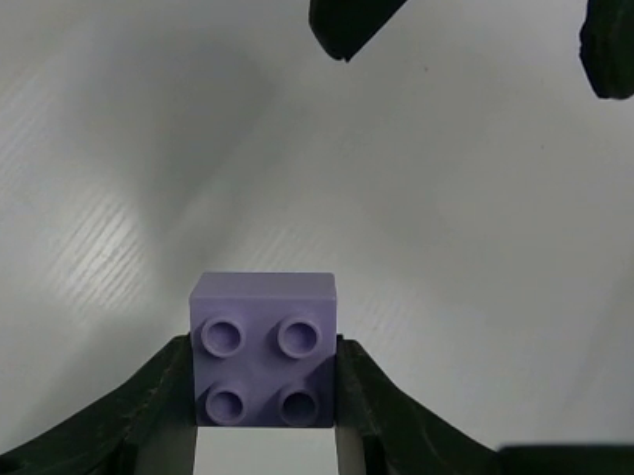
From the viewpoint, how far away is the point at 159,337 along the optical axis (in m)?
0.286

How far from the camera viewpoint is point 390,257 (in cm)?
34.2

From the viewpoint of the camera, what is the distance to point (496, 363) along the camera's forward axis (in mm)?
363

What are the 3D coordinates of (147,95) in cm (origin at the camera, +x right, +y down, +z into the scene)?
(-8.3, -6.9, 29.8)

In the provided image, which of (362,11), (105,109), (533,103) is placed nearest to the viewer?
(362,11)

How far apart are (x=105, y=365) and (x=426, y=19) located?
0.266 m

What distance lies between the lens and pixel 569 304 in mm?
392

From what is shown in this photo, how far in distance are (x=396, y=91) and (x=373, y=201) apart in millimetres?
67

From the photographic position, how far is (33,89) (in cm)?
27.8

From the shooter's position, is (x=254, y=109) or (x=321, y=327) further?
(x=254, y=109)

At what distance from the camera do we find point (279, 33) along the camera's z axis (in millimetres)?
332

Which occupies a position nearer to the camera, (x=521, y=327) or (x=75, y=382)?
(x=75, y=382)

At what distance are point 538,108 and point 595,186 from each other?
2.62 inches

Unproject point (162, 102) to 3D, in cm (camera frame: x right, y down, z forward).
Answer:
(-7.6, -6.6, 30.1)

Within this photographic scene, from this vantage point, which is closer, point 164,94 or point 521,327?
point 164,94

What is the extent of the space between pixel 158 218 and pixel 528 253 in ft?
0.745

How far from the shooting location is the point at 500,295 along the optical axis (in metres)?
0.370

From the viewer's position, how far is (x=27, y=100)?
27.6cm

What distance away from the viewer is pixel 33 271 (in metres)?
0.267

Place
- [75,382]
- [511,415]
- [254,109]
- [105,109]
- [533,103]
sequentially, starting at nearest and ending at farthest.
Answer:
[75,382], [105,109], [254,109], [511,415], [533,103]

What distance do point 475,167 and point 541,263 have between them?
0.075m

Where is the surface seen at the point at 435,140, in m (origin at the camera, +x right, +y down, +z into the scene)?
(0.069, -0.056, 0.364)

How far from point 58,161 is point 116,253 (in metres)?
0.049
